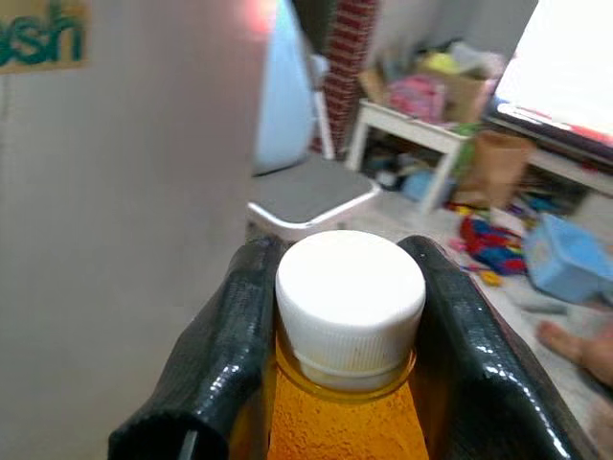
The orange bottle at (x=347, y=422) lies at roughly 7.4 centimeters from the camera.
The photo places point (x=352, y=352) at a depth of 6.6 centimeters.
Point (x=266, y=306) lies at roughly 6.7 centimeters from the camera.
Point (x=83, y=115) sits 29.5 centimeters from the camera.
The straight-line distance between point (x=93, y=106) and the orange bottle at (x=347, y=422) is 31.2 centimeters.
